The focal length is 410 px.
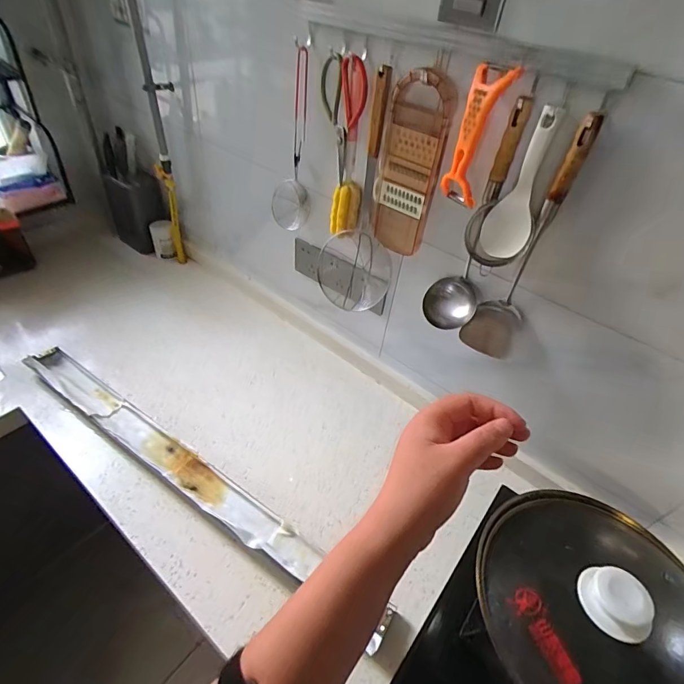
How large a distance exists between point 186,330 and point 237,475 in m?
0.45

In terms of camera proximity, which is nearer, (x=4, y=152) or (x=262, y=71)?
(x=4, y=152)

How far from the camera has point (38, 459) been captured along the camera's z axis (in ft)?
3.08

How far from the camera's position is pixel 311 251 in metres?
0.97

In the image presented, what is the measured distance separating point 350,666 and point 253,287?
0.97 meters

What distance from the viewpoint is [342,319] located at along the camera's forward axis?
3.398 feet

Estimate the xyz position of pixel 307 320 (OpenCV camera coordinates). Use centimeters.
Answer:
(-9.1, -5.6, 110.2)

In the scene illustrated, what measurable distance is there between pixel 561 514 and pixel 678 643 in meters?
0.19

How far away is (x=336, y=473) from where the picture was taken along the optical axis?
0.83 m

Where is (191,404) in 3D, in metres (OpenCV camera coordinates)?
(-0.328, 0.137, 0.903)

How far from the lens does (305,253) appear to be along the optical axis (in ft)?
3.22

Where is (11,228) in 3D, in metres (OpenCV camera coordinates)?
(-0.875, -0.299, 1.093)

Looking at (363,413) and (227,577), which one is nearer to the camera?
(227,577)

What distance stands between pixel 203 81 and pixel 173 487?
126.8cm

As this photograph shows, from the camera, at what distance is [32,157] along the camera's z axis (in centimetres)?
121.2

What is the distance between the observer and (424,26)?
1.829 feet

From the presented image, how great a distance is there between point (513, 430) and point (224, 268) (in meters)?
1.04

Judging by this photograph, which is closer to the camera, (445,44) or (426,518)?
(426,518)

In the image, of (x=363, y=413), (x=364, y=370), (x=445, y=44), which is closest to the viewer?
(x=445, y=44)

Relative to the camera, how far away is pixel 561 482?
0.81m

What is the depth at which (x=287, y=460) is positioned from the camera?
83.8cm

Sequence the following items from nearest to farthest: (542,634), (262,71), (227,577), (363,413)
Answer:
(542,634), (227,577), (363,413), (262,71)

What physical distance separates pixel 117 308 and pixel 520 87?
1.03 meters
